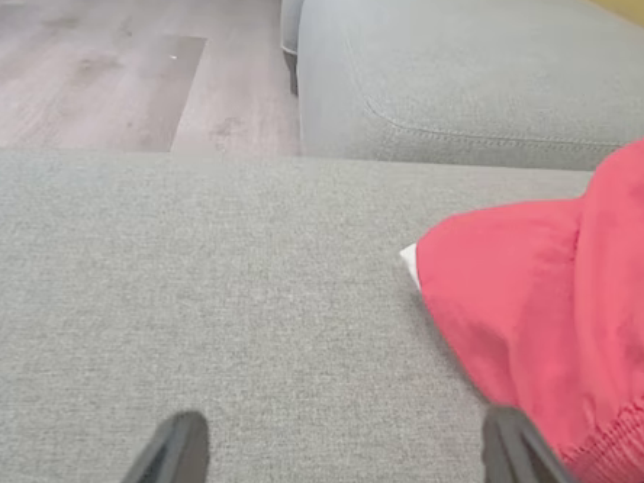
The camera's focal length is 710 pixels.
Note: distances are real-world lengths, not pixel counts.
Any idea how far the spot at (177,16) is from the spot at (453,432)? Reply in plain English.
roughly 268 cm
How much larger is the depth of the spot at (260,52) than that of the spot at (453,432)? Reply in plain English.
Approximately 212 cm.
Quick check: how far is the spot at (9,363) from the spot at (260,52)? Reply in plain English.
Somewhere around 219 cm.
What distance separates the spot at (177,16) from the camera? Reply in plain English.
That's 273 cm.
With the spot at (251,454) as zero, what's the depth of the spot at (9,363)? Reply in plain English.
Around 4 cm deeper.
